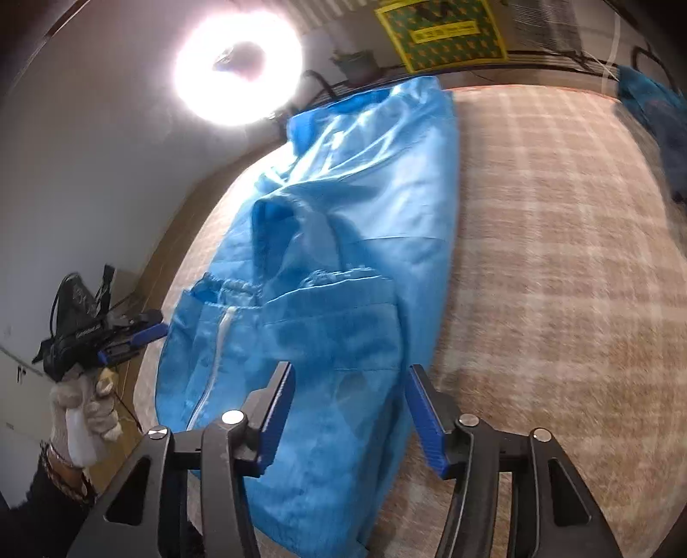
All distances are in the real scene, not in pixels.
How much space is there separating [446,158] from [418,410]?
0.190 m

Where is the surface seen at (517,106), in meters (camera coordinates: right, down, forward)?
(0.207, -0.227, 0.205)

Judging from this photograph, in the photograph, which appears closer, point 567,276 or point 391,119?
point 567,276

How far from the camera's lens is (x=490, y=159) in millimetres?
189

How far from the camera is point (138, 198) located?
1.679 m

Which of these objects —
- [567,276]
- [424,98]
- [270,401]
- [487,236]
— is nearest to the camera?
[270,401]

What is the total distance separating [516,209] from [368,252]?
116 mm

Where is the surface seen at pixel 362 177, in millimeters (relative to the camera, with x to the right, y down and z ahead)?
(16, -105, 219)

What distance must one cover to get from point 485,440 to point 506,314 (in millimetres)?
93

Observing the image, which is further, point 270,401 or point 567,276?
point 567,276

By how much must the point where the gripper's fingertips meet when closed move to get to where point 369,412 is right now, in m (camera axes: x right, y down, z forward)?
(0.011, 0.018, -0.013)

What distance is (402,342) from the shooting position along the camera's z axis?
5.16 inches

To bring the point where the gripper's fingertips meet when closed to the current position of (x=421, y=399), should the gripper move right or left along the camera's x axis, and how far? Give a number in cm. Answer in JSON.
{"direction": "right", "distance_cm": 2.8}

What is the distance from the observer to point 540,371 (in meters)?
0.110

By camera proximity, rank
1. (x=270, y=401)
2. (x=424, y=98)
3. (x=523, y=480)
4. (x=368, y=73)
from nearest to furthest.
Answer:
(x=523, y=480) < (x=270, y=401) < (x=424, y=98) < (x=368, y=73)

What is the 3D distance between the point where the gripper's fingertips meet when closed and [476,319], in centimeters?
8.1

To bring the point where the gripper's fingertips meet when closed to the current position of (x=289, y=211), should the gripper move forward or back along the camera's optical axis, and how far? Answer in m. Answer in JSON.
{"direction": "forward", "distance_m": 0.116}

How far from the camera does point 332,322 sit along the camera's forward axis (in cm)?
14.3

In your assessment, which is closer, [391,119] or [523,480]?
[523,480]

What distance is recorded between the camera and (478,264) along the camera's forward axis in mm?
157

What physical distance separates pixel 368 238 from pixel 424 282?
5.8cm

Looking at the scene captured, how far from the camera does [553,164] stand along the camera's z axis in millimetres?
154

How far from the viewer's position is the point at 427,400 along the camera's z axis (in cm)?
8.8

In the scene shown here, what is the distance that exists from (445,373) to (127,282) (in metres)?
2.653

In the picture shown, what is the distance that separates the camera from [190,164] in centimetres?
192.9

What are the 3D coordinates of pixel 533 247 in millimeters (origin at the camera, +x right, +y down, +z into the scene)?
(124, -32, 140)

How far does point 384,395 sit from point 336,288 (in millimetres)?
61
